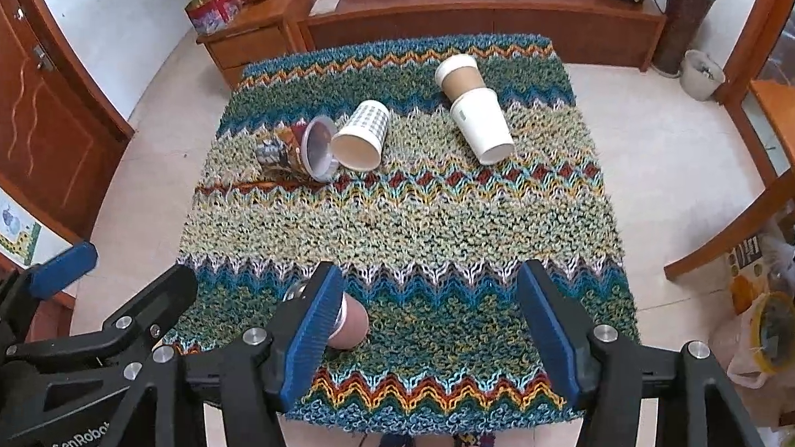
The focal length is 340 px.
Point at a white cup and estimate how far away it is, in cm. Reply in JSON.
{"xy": [476, 111], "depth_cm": 43.6}
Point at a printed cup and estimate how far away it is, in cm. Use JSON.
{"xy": [357, 146], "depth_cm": 43.3}
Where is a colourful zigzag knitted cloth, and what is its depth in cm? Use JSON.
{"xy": [427, 235], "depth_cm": 41.2}
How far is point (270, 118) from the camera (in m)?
0.553
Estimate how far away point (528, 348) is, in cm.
32.8
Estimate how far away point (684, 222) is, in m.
1.034
